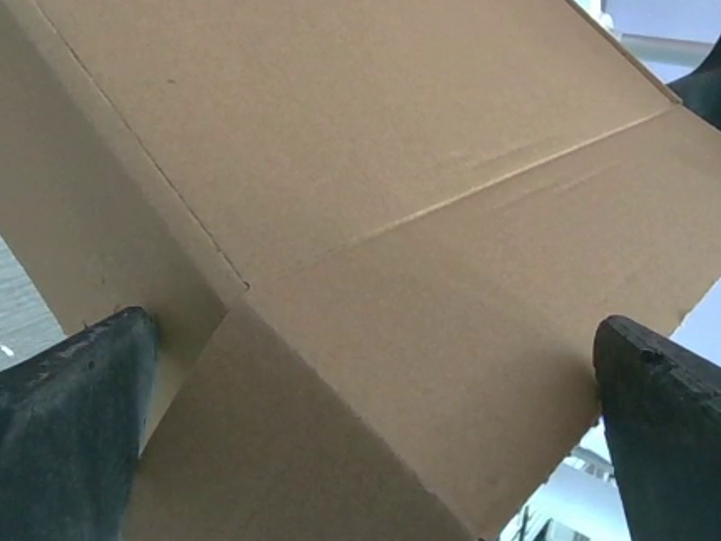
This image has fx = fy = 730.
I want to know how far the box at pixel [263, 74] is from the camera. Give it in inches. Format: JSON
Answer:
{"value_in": 6.7}
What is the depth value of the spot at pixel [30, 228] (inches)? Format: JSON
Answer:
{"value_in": 6.7}
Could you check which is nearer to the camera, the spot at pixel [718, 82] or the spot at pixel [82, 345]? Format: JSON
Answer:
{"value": "spot at pixel [82, 345]"}
